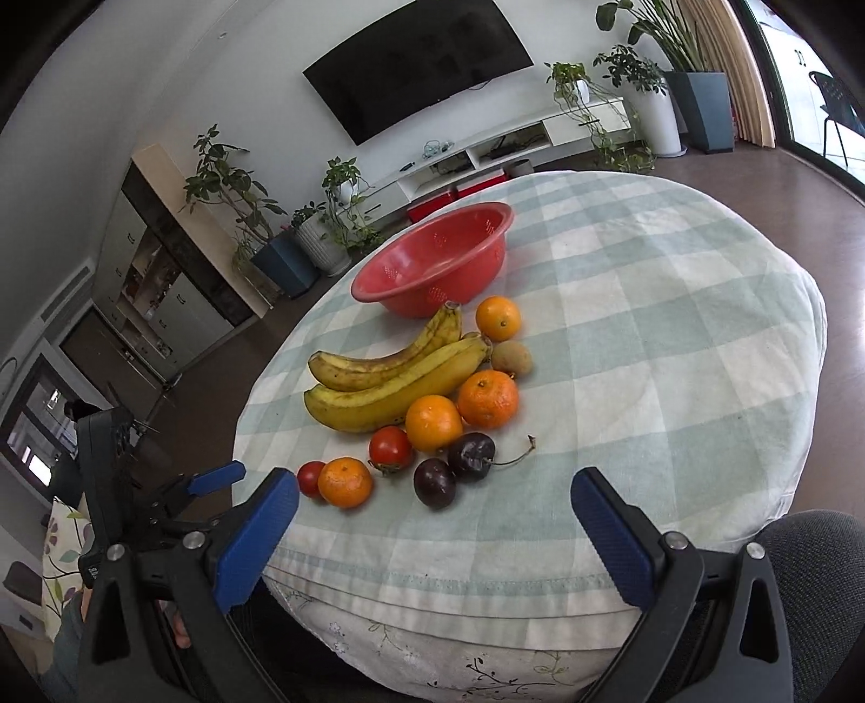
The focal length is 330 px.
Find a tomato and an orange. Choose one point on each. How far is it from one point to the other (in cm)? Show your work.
Tomato: pixel (392, 452), depth ≈ 21.6 cm
Orange: pixel (487, 401), depth ≈ 19.9 cm
Offset across the image ≈ 7.0 cm
Depth offset = 21.6 - 19.9 = 1.7 cm
Straight-line distance = √(offset across the image² + depth offset²) = √(7.0² + 1.7²) = 7.2 cm
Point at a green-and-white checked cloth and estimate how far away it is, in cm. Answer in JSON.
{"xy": [674, 335], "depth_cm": 18.0}
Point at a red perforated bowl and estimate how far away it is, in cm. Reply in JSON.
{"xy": [412, 264], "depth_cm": 41.4}
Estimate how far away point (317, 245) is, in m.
2.209
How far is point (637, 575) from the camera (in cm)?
5.8
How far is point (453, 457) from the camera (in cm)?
19.1
